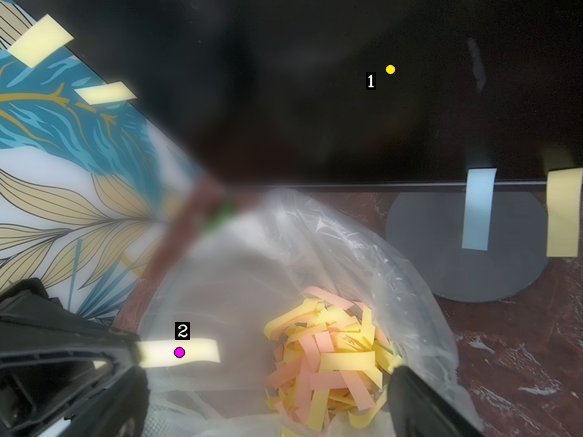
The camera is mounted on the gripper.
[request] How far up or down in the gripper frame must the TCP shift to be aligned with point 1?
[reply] Up by 9.2 cm.
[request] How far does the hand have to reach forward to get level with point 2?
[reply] 4.8 cm.
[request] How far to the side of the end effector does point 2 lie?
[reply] Left by 5.2 cm.
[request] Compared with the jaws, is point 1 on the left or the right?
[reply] Right.
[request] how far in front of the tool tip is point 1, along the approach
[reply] 13.7 cm.
